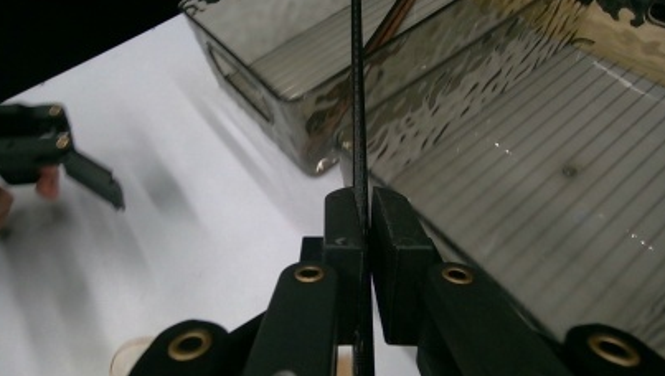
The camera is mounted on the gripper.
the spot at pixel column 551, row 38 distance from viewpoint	27.4 centimetres
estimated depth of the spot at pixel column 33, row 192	28.9 centimetres
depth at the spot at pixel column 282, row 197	25.5 centimetres
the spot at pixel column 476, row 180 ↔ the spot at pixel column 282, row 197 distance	13.2 centimetres
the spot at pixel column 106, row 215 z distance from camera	26.6 centimetres
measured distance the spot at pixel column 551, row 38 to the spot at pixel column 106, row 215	36.3 centimetres
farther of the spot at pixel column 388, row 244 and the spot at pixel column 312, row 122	the spot at pixel column 312, row 122
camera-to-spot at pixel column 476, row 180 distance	24.1 centimetres
